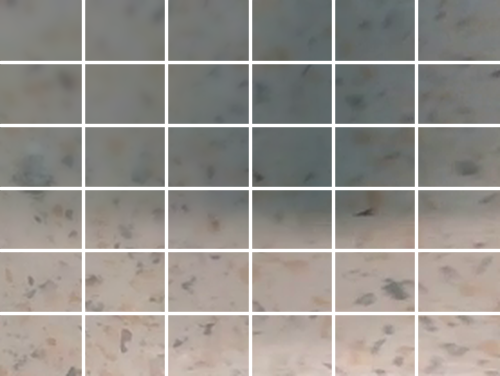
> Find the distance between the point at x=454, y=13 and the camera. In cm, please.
12.3
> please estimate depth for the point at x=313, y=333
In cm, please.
13.7
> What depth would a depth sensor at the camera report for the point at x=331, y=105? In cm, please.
12.9
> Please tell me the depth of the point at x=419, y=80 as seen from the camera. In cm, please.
12.6
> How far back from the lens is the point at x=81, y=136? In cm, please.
13.5
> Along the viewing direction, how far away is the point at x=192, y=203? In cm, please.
13.5
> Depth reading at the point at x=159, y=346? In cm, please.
14.2
